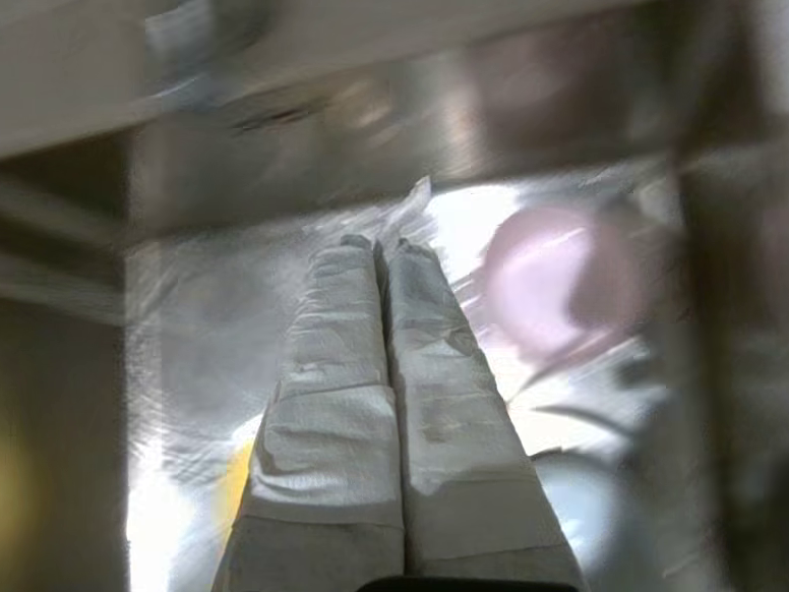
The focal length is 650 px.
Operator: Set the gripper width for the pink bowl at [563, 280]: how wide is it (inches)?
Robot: 4.1 inches.
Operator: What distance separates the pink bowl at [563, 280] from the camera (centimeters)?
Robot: 46.1 centimeters.
